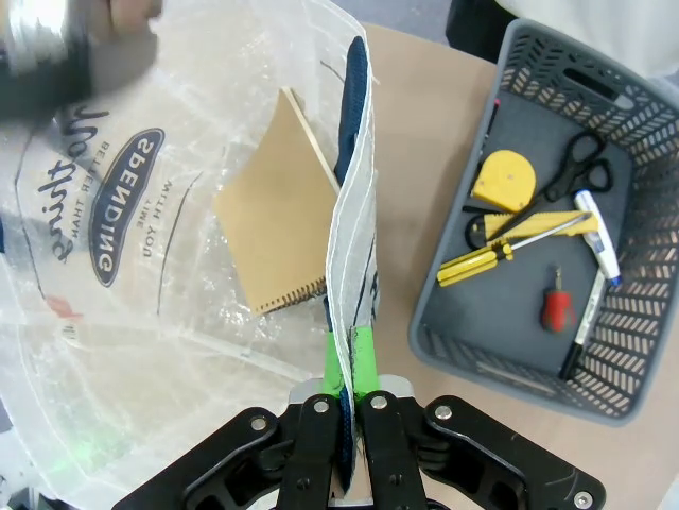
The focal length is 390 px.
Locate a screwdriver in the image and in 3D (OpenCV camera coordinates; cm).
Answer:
(498, 256), at (15.0, -0.6, 35.6)

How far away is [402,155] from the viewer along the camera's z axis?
1.347ft

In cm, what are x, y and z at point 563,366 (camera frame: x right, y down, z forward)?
(23.9, 11.3, 36.3)

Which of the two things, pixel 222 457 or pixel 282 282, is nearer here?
pixel 222 457

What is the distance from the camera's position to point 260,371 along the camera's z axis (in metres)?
0.359

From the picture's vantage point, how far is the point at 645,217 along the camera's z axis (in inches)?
12.81

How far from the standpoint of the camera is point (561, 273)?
1.228 ft

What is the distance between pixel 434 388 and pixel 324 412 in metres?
0.313

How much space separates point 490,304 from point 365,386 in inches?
12.09

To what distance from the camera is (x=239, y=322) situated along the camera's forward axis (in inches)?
14.17

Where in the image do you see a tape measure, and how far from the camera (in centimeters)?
[501, 179], 35.7 centimeters

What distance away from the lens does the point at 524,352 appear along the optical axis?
37.1 cm

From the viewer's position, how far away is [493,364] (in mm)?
345

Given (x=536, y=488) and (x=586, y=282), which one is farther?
(x=586, y=282)

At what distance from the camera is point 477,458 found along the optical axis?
81 mm

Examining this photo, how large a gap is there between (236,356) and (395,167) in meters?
0.258

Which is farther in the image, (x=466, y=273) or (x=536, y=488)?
(x=466, y=273)

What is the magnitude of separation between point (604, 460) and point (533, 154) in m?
0.370

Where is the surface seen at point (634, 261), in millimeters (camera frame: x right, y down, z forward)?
(306, -1, 326)
